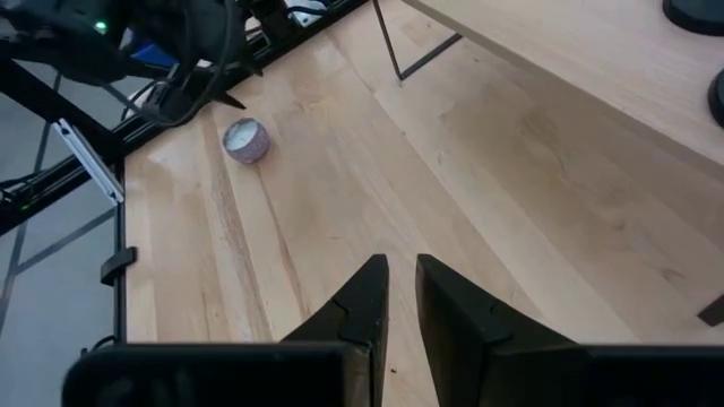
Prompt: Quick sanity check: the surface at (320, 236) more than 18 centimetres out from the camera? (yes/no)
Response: Yes.

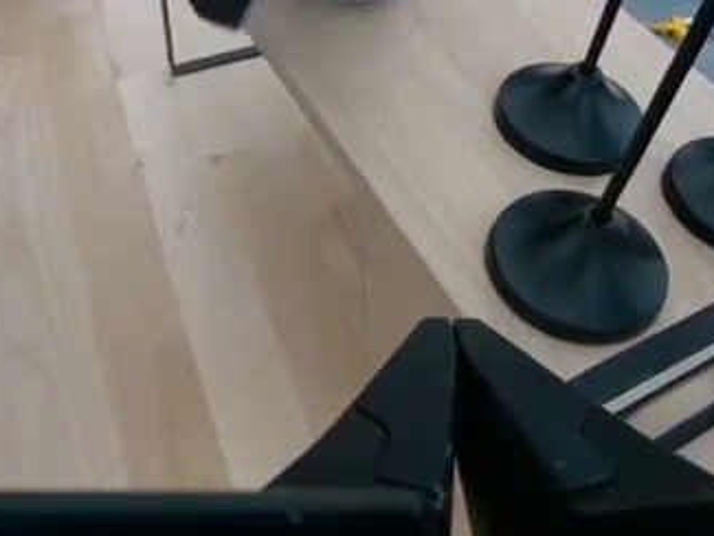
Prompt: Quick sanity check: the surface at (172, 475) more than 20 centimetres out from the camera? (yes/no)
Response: Yes.

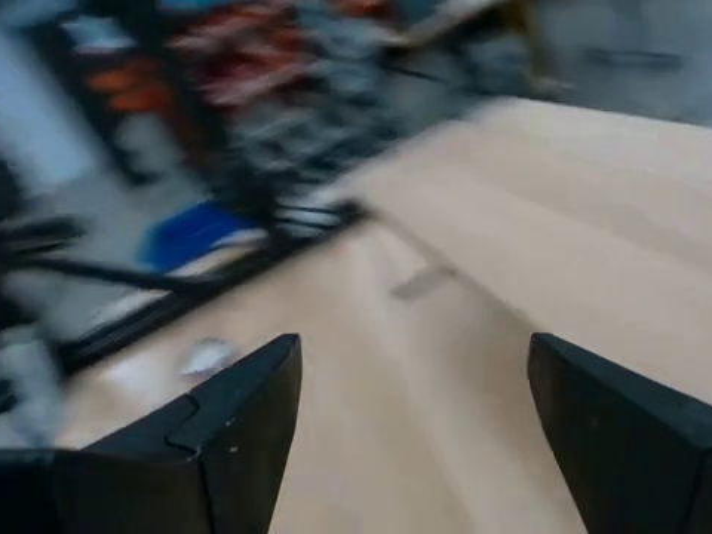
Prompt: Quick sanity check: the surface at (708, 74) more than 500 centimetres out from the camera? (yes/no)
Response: No.

